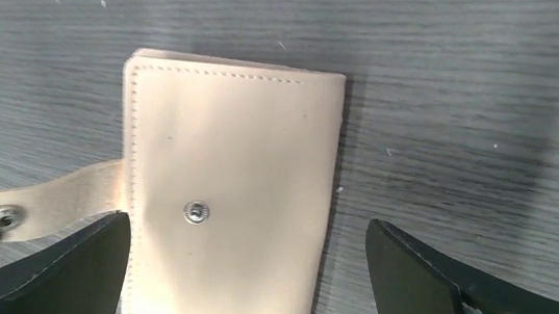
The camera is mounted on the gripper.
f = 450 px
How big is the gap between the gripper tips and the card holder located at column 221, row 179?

roughly 2 centimetres

